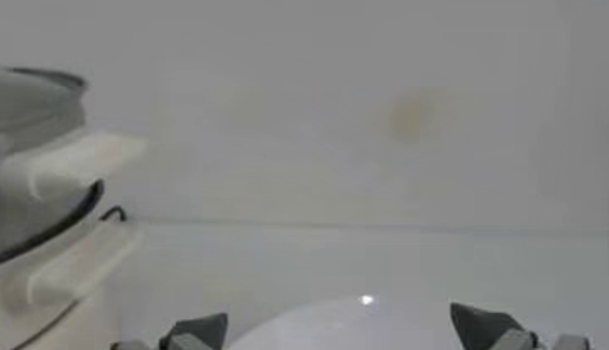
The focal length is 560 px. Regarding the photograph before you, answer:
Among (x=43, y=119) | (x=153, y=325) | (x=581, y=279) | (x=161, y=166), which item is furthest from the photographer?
(x=161, y=166)

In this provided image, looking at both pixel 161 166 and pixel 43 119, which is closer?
pixel 43 119

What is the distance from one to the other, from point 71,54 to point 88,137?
365 mm

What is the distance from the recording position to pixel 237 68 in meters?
0.64

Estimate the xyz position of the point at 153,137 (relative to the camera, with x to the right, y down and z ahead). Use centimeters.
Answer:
(-18.1, -4.4, 67.5)

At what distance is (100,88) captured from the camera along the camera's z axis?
662 millimetres

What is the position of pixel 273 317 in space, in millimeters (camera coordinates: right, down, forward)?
(-28, 129, 503)

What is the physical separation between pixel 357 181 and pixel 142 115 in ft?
0.88

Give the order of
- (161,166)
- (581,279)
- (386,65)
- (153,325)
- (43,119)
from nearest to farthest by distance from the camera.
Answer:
(43,119)
(153,325)
(581,279)
(386,65)
(161,166)

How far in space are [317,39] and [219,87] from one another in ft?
0.41

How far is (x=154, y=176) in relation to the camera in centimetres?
69.0

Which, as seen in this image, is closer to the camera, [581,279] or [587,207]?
[581,279]

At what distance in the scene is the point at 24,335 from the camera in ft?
1.02

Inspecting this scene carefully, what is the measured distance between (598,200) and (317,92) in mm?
357

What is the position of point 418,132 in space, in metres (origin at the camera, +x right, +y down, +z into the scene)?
(0.133, -0.049, 0.647)

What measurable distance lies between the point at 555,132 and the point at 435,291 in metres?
0.25

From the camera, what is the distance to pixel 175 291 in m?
0.55

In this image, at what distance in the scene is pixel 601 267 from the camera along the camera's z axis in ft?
1.92

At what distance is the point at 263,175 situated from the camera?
677 mm

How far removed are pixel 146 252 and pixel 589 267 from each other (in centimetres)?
48.4

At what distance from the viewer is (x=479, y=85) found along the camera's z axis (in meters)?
0.63

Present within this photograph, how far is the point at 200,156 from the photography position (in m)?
0.68

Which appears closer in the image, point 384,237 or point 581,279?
point 581,279
